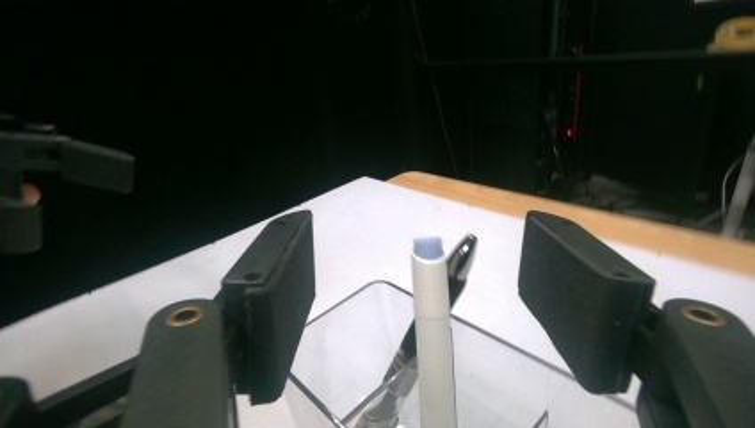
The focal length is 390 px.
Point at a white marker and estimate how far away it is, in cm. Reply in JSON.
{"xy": [433, 339], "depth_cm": 12.3}
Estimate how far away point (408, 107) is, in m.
1.450
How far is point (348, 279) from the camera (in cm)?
36.7
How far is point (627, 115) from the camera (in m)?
1.699
